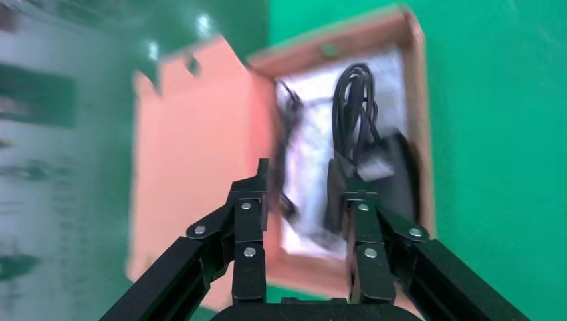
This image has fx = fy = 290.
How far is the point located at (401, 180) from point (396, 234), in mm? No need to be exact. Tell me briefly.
That's roughly 138 millimeters.
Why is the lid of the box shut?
It isn't shut; the lid is open.
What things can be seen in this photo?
Open box, black cables, dark object, green surface, gripper
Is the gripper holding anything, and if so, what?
No, there is nothing held between its open fingers.
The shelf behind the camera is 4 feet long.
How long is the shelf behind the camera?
The shelf behind the camera is 4 feet long.
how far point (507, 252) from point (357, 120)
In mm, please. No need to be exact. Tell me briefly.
157 millimeters or so.
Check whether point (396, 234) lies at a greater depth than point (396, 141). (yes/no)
no
